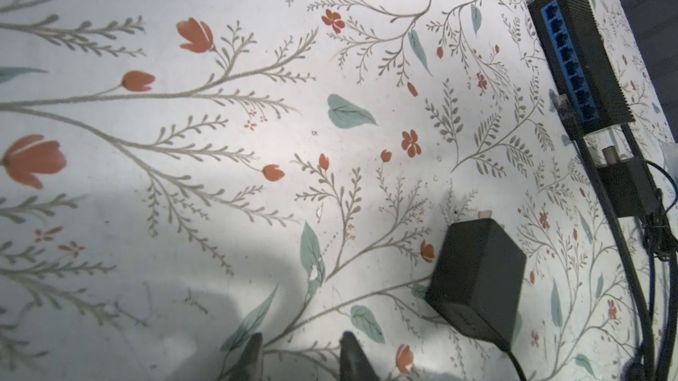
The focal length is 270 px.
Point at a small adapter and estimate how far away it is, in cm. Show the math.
Location: (475, 288)
Edges: (464, 334), (499, 225)
Size in the image = sqrt((499 - 464)^2 + (334 - 225)^2) = 114 px
True size ≈ 5.7 cm
Depth = focal length * true size / size in the image = 270 * 5.7 / 114 = 13.5 cm
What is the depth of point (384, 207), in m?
0.146
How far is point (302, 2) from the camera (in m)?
0.150
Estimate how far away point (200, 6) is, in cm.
12.3
